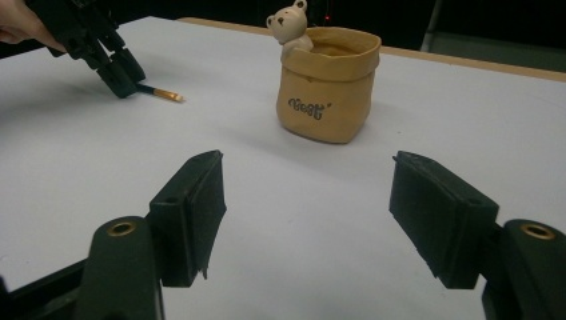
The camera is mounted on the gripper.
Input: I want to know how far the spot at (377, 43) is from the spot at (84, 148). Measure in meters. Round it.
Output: Around 0.27 m
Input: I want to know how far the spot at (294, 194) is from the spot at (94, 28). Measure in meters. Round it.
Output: Around 0.29 m
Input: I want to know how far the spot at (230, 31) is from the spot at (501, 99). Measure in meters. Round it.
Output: Around 0.43 m
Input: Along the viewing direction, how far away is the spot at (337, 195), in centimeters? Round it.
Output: Around 21 cm
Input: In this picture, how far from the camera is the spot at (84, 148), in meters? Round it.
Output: Around 0.26 m
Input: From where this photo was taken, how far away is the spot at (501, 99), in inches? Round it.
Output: Around 12 in
